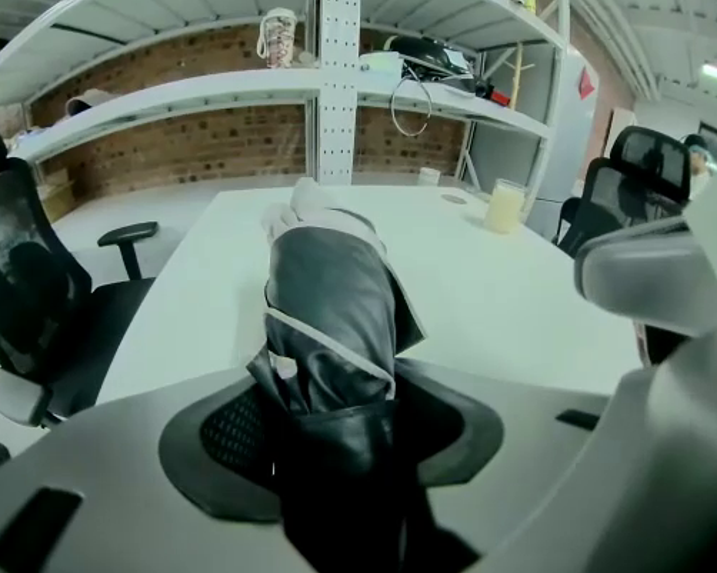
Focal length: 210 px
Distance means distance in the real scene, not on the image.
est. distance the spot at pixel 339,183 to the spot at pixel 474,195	84.1 cm
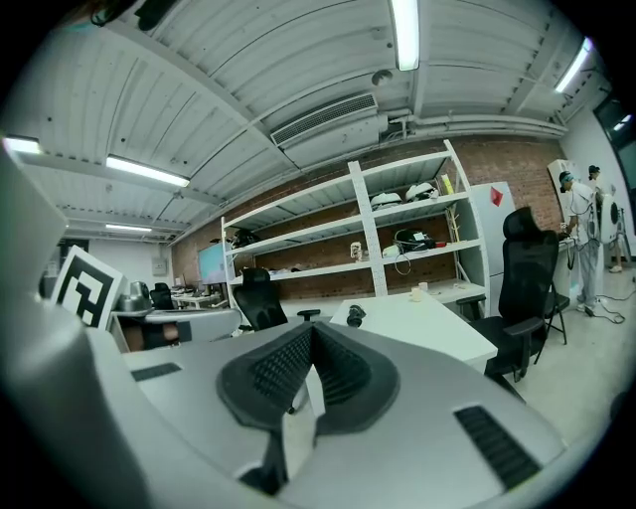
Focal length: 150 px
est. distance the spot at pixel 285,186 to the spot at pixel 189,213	296.5 cm
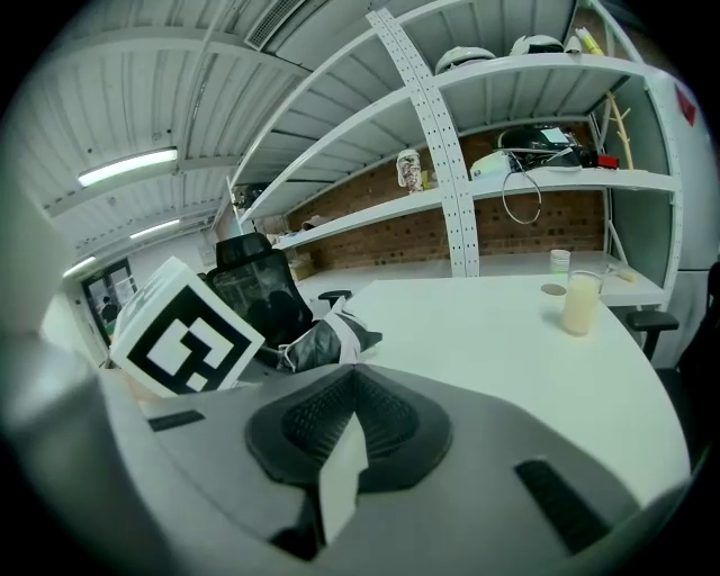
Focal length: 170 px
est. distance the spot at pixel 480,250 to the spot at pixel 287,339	141.2 cm
